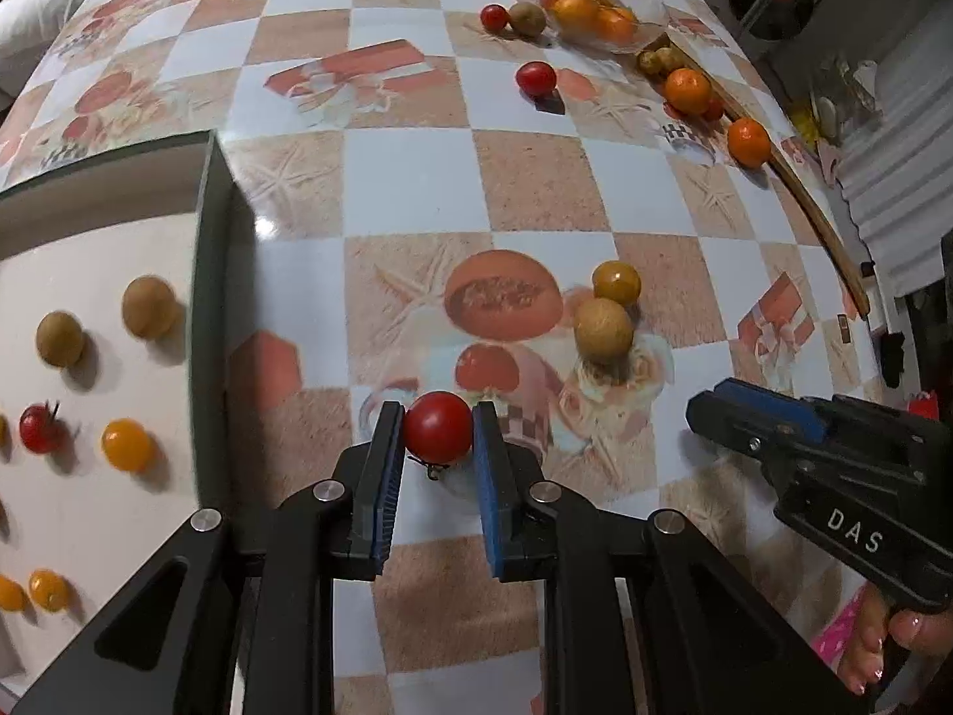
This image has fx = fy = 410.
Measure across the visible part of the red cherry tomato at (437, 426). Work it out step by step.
True size ≈ 2.2 cm
Endpoints: (437, 391), (437, 464)
Apparent size = 464 - 391 = 73 px
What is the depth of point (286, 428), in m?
0.14
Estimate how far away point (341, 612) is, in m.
0.12
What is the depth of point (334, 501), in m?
0.08
